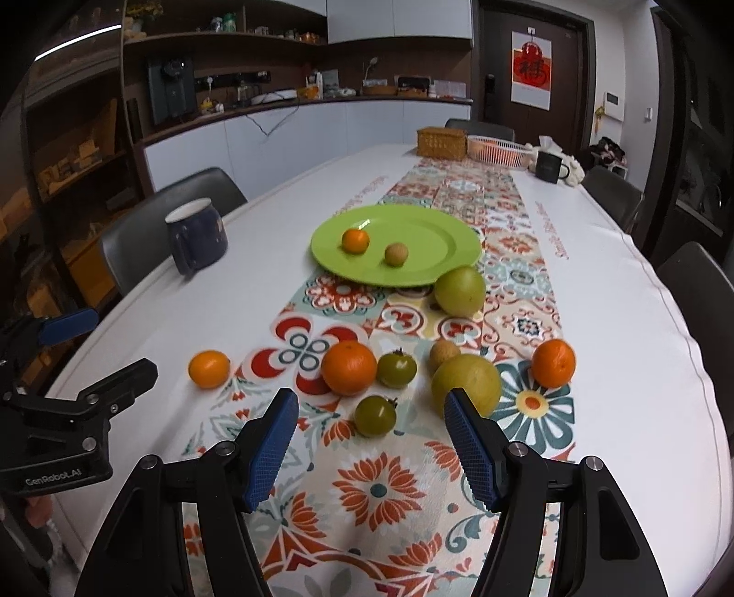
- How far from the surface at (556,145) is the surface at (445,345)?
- Approximately 1039 mm.
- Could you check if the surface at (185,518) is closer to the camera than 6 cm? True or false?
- false
